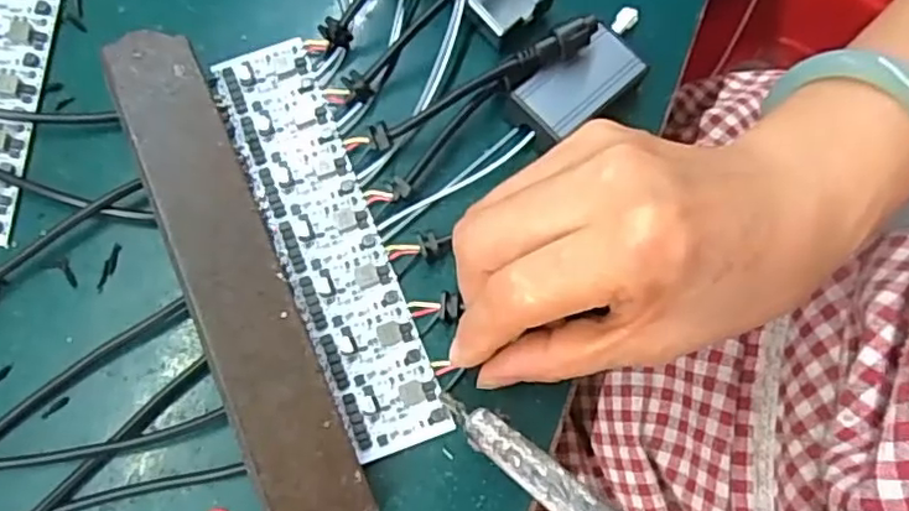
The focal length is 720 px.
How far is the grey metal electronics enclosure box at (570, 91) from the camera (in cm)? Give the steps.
Edge pixels: (527, 124), (629, 48)
True size ≈ 5.2 cm
Size in the image = √((629 - 527)² + (124 - 48)²) = 127 px
Distance = focal length · true size / size in the image = 720 · 5.2 / 127 = 29.5 cm
